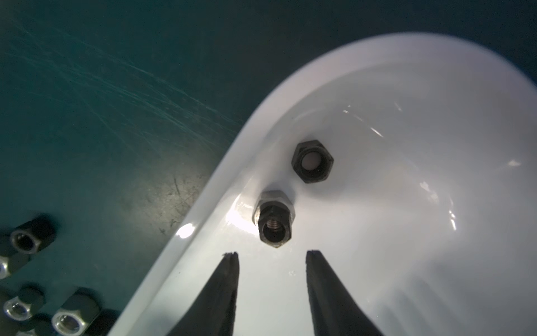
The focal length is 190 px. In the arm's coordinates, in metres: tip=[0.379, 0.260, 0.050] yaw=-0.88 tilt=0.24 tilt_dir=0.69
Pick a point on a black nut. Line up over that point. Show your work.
Black nut: pixel (312, 161)
Going straight down, the gripper lands at: (275, 252)
Error right in the picture ~ 0.022 m
Error up in the picture ~ 0.047 m
Picture right, in the arm's axes = (cos(yaw), sin(yaw)) = (cos(-0.88), sin(-0.88)) = (0.637, -0.771)
Picture up, in the arm's axes = (-sin(yaw), cos(yaw)) = (0.771, 0.637)
Move = error right * picture right + error up * picture up = 0.022 * (0.637, -0.771) + 0.047 * (0.771, 0.637) = (0.050, 0.013) m
New position = tip + move = (0.379, 0.260) + (0.050, 0.013) = (0.429, 0.273) m
Distance to move = sqrt(0.050**2 + 0.013**2) = 0.052 m
Lined up already (within 0.02 m)? 0.052 >= 0.02, so no
